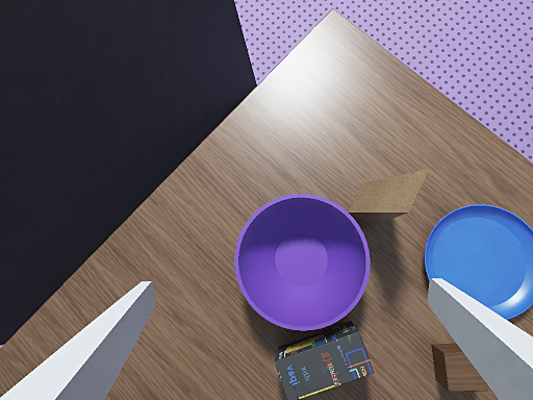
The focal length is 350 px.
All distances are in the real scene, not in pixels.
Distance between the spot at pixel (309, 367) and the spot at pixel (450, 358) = 164 millimetres
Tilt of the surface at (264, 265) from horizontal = 47 deg
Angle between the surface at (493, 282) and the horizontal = 0 deg
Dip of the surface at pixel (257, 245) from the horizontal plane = 56 deg
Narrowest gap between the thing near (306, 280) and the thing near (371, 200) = 19 millimetres
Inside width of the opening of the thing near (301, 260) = 148 millimetres
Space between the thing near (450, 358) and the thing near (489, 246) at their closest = 32 millimetres
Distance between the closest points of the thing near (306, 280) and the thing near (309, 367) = 19 millimetres
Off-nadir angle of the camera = 10 deg
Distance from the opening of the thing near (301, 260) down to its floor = 69 millimetres
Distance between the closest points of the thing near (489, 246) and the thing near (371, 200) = 63 millimetres
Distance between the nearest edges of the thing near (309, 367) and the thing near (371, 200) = 130 millimetres
